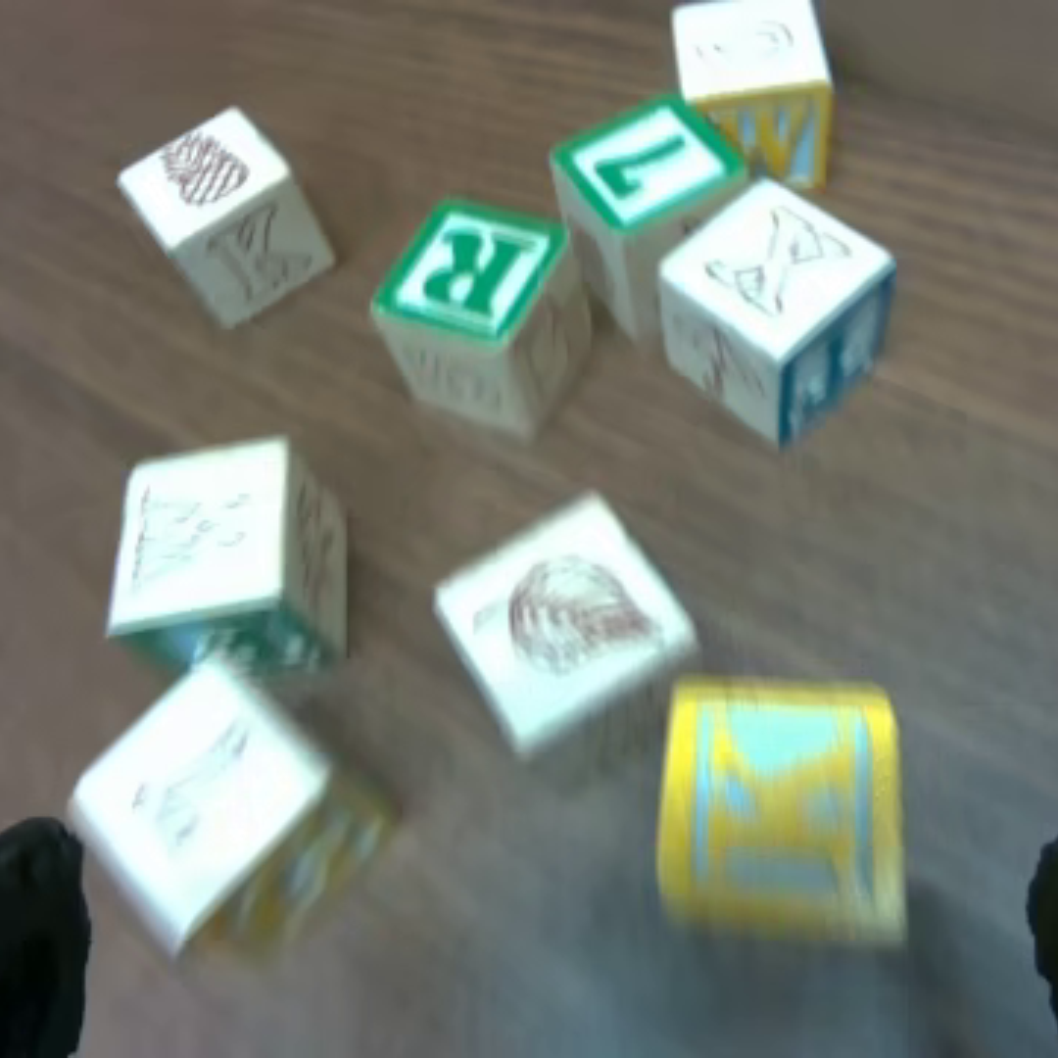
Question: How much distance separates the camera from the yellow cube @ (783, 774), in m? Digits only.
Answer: 0.120

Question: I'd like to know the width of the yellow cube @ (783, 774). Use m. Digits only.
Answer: 0.029

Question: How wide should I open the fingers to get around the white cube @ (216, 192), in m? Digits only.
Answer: 0.029

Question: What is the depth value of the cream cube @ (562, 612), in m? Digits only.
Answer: 0.138

